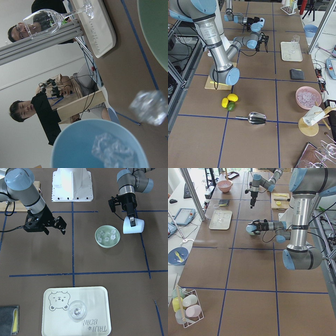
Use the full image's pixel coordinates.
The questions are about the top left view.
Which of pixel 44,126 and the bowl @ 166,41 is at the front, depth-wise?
the bowl @ 166,41

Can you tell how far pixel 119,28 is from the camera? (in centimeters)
36.5 cm

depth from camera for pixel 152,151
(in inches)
18.8 in

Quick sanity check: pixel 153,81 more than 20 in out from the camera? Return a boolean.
false

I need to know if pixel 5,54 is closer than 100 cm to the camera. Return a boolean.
true

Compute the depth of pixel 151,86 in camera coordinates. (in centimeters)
33.6 cm

